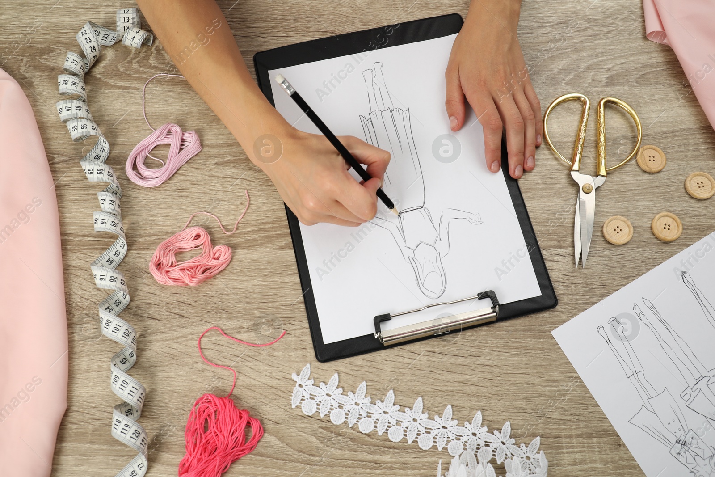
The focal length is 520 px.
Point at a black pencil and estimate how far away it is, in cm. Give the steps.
Location: (334, 140)
Edge pixels: (277, 76), (398, 216)
Apparent span = sqrt((398 - 277)**2 + (216 - 76)**2) = 185 px
Real span ~ 16.6 cm
Depth = focal length * real span / apparent span = 520 * 16.6 / 185 = 46.7 cm
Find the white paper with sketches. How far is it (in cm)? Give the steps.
Location: (423, 190)
Edge pixels: (370, 51), (440, 317)
Apparent span = sqrt((440 - 370)**2 + (317 - 51)**2) = 275 px
Real span ~ 27.6 cm
Depth = focal length * real span / apparent span = 520 * 27.6 / 275 = 52.2 cm
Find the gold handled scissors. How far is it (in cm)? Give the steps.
Location: (600, 164)
Edge pixels: (582, 266), (588, 99)
Apparent span = sqrt((588 - 582)**2 + (266 - 99)**2) = 167 px
Real span ~ 17.0 cm
Depth = focal length * real span / apparent span = 520 * 17.0 / 167 = 52.9 cm
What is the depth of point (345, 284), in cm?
50.3
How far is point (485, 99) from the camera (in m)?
0.538
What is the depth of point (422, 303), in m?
0.499
